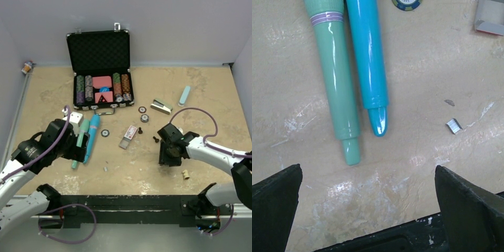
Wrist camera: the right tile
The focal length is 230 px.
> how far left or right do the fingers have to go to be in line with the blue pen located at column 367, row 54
0.7 cm left.
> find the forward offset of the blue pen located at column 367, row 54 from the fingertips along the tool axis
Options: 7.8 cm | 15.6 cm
15.6 cm
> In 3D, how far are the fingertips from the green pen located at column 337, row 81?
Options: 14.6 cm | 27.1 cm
14.6 cm
